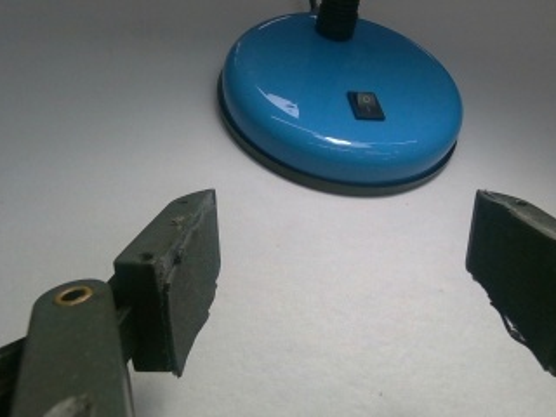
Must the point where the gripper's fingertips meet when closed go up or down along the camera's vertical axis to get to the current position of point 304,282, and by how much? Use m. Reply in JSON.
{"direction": "down", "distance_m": 0.028}

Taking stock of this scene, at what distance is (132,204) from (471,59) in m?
0.265

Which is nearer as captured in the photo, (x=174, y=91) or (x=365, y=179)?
(x=365, y=179)

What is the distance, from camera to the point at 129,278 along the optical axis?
0.067m

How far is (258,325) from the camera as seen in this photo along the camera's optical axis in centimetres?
13.9

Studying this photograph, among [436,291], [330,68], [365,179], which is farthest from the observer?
[330,68]

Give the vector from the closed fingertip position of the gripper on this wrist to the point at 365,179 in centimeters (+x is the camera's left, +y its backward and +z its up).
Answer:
(-2.4, -6.7, 1.6)

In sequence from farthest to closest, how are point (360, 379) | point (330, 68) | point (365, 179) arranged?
point (330, 68) → point (365, 179) → point (360, 379)

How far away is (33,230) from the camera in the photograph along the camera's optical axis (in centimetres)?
15.5

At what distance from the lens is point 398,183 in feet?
0.600

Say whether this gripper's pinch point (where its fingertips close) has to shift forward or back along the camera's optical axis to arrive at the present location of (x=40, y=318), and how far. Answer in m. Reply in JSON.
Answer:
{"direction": "back", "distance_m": 0.051}

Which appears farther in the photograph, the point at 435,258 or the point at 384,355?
the point at 435,258

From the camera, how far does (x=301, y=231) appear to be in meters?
0.167

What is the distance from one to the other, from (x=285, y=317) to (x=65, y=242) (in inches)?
3.58

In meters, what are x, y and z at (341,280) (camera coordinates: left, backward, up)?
(-0.026, -0.153, -0.030)

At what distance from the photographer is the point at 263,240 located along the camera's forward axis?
0.532ft

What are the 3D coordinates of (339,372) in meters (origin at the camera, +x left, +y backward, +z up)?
(-0.022, -0.131, -0.058)

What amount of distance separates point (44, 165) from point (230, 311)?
10.9cm

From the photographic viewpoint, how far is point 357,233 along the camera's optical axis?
16.9 cm

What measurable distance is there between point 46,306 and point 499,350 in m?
0.152

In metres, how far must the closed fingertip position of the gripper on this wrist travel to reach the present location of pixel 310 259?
0.052

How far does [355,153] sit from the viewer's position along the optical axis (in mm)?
173

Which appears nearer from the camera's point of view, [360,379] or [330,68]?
[360,379]

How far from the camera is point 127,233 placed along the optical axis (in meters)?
0.158

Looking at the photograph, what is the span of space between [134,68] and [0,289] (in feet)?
0.463

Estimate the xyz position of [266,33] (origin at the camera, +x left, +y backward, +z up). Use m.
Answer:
(0.006, -0.219, 0.101)
